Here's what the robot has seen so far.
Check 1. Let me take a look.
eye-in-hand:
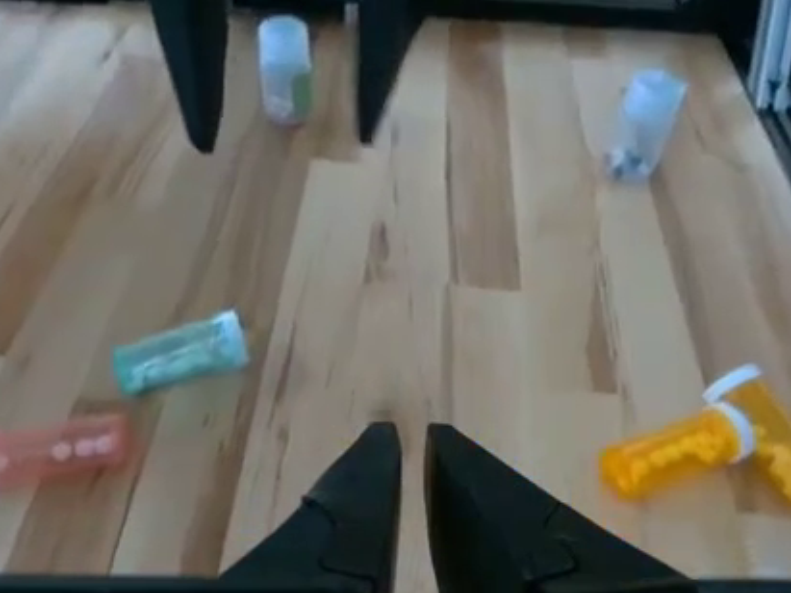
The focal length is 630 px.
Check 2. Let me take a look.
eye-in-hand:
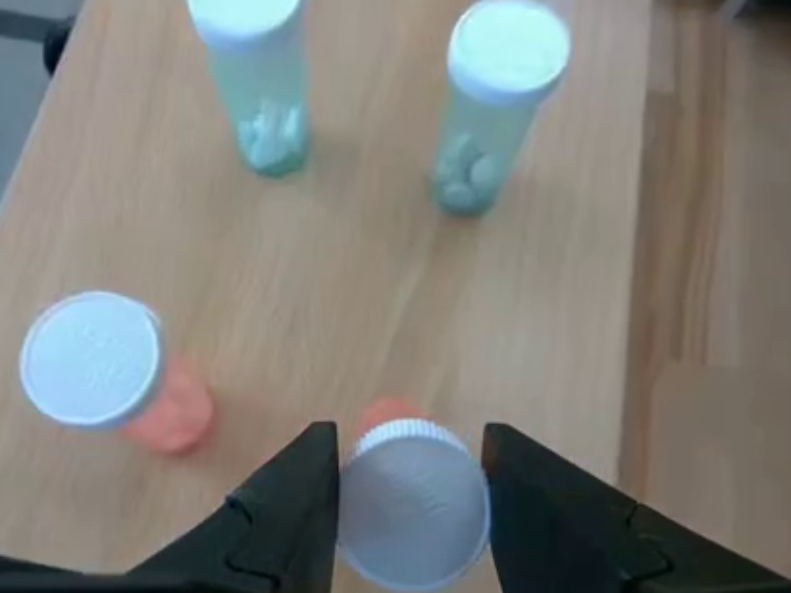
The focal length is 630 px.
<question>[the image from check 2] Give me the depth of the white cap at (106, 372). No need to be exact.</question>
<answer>roughly 0.11 m</answer>
